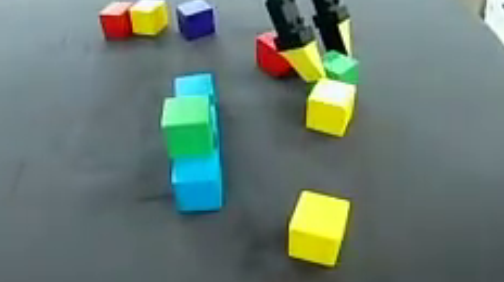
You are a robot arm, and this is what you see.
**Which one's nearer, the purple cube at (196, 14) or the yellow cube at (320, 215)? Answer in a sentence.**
The yellow cube is closer.

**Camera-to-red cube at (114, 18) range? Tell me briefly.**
Approximately 46.3 cm.

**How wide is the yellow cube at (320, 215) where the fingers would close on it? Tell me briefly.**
Just about 3.3 cm.

